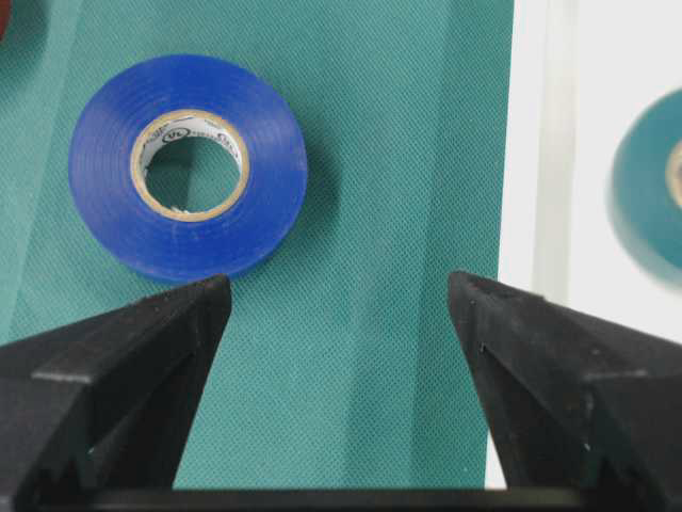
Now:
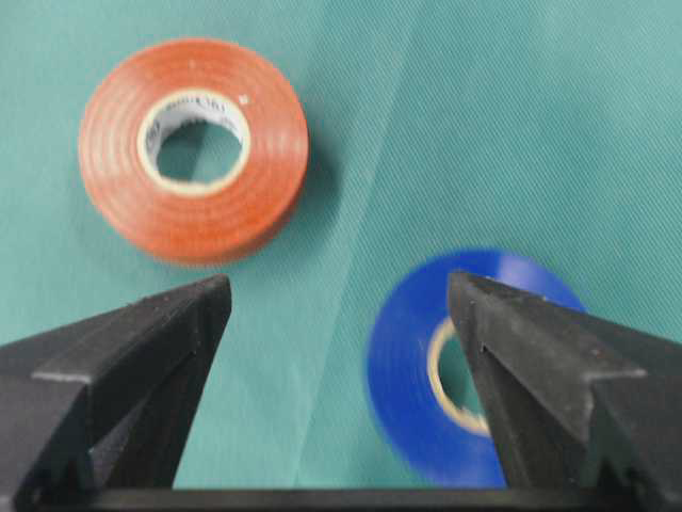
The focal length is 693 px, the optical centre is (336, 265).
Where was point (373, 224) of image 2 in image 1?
[84, 49]
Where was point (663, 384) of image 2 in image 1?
on the gripper
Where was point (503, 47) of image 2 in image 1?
out of view
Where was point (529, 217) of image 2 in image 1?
[243, 31]
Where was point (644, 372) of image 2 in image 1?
on the gripper
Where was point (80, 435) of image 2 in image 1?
on the gripper
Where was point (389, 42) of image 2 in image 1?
out of view
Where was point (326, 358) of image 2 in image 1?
[44, 183]
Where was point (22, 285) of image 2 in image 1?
out of view
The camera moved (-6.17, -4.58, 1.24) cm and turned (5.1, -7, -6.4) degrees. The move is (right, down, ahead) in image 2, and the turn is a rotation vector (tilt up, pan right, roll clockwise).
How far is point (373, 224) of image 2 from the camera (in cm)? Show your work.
Same point in image 1: (84, 49)
Lens distortion: small
Corrected for the turn = (84, 49) rotated by (-5.1, 7, 6.4) degrees = (201, 100)
Shift in x = 201 - 373 = -172 px
Pixels from centre = 201 - 336 = -135 px
Depth = (focal length · move right - pixels from centre · move ahead) / shift = (693 · (-6.17) - (-135) · 1.24) / (-172) = (-4275.81 - (-167.4)) / (-172) = -4108.41 / (-172) = 23.9 cm
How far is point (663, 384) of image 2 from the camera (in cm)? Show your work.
Same point in image 1: it moves with the camera, so can't triangulate
Depth by eye ≈ 8.4 cm
